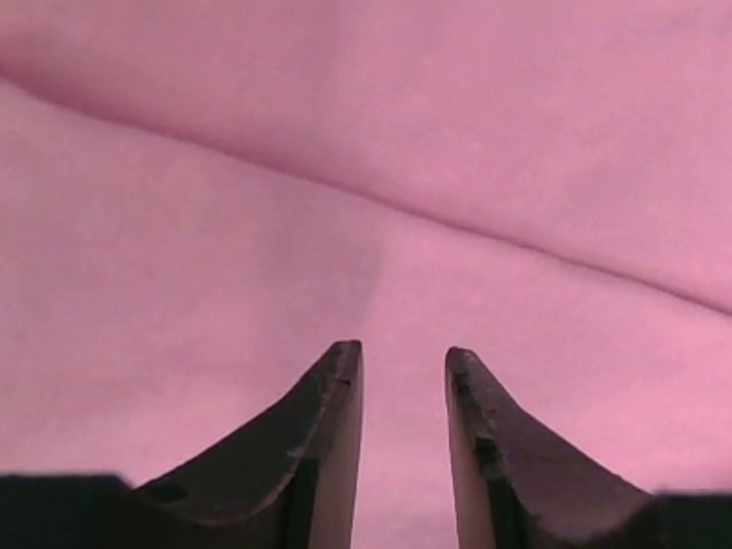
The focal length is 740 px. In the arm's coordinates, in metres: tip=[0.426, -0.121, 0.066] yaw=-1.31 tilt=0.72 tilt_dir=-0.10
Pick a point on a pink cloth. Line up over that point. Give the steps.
Pink cloth: pixel (232, 97)
Going straight down, the gripper lands at: (351, 305)
Gap right in the picture ≈ -0.028 m
Gap up in the picture ≈ 0.053 m
Picture right, in the arm's axes = (cos(yaw), sin(yaw)) = (cos(-1.31), sin(-1.31)) = (0.258, -0.966)
Picture up, in the arm's axes = (-sin(yaw), cos(yaw)) = (0.966, 0.258)
Move = gap right × picture right + gap up × picture up = -0.028 × (0.258, -0.966) + 0.053 × (0.966, 0.258) = (0.044, 0.041) m
New position = tip + move = (0.426, -0.121) + (0.044, 0.041) = (0.470, -0.080) m
Length of the move = √(0.044² + 0.041²) = 0.060 m
Lined up before moving (within 0.02 m)? 0.060 ≥ 0.02, so no
